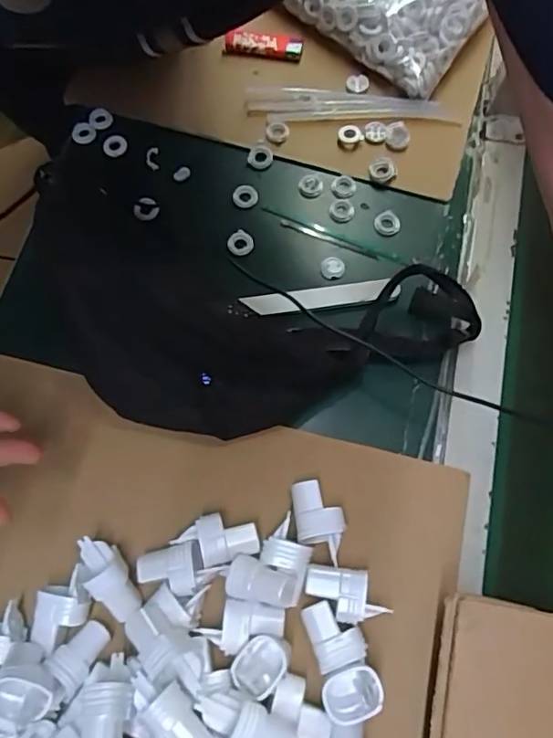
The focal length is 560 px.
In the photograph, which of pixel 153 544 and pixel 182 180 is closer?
pixel 153 544

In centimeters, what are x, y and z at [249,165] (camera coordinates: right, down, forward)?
(-2.7, -20.0, 54.7)

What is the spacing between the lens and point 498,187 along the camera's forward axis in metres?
0.539

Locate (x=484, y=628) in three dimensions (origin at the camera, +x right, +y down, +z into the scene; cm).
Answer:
(13.1, 16.4, 35.1)

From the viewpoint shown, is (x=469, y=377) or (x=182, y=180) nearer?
(x=469, y=377)

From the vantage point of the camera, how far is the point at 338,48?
582 millimetres

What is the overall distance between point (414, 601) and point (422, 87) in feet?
1.565

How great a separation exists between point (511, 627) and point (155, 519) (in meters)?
0.258

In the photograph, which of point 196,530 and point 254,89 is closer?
point 196,530

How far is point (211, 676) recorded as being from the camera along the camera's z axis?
0.378m

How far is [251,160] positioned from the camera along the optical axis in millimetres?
547

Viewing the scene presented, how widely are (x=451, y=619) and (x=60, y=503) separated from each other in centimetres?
29.5

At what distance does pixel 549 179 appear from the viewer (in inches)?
13.08

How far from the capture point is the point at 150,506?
42.8 centimetres

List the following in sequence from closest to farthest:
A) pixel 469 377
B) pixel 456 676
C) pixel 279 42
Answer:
1. pixel 456 676
2. pixel 469 377
3. pixel 279 42

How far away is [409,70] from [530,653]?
20.46 inches

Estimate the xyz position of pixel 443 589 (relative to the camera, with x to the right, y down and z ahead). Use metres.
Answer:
(0.124, 0.164, 0.414)

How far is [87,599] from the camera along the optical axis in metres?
0.395

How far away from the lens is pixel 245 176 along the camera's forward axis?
545 millimetres

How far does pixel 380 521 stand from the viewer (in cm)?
43.3

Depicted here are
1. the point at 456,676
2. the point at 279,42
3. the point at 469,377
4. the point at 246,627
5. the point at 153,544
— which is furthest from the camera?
the point at 279,42

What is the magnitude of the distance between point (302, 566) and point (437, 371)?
0.199 m

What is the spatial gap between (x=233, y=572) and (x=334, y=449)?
123 mm
